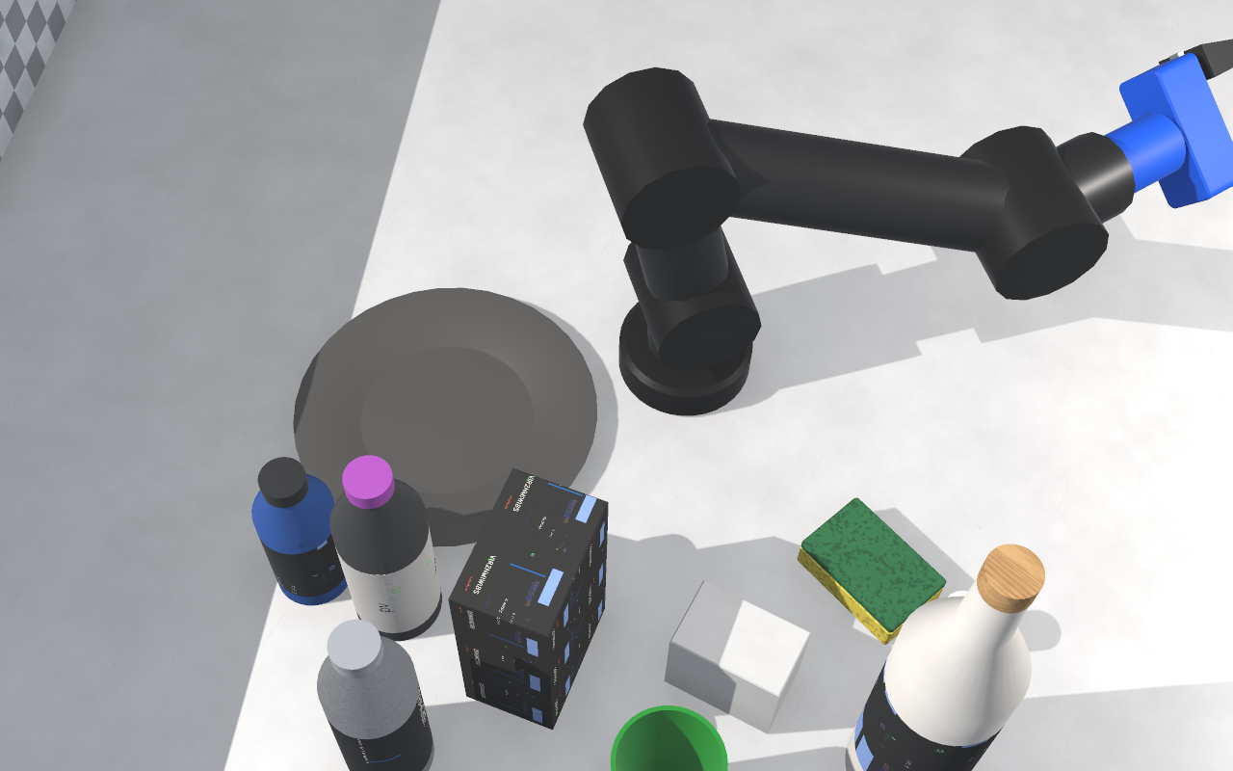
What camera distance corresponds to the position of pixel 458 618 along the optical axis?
87.9cm

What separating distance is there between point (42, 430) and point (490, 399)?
0.34m

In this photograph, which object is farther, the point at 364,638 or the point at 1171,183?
the point at 1171,183

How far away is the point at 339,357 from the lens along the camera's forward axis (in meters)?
1.13

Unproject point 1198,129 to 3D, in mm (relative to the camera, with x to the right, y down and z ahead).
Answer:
(396, -174, 995)

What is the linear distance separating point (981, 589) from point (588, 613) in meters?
0.31

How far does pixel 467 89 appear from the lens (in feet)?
4.25

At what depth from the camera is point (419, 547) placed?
926 mm

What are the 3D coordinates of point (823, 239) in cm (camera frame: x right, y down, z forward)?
(17.2, -12.1, 121.3)

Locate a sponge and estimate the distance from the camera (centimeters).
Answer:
(870, 570), 102.1 centimeters

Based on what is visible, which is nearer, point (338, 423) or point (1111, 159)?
point (1111, 159)

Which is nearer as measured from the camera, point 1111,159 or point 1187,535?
point 1111,159

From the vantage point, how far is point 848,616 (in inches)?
40.67

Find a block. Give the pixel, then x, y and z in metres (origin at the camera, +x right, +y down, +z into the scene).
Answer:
[735,655], at (0.076, 0.174, 0.939)

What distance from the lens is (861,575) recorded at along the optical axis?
1019mm

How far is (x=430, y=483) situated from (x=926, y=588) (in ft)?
1.20

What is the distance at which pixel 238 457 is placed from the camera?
1.09 metres

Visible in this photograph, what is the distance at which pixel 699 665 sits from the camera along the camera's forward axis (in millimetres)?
950

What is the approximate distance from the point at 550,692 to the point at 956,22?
769 millimetres
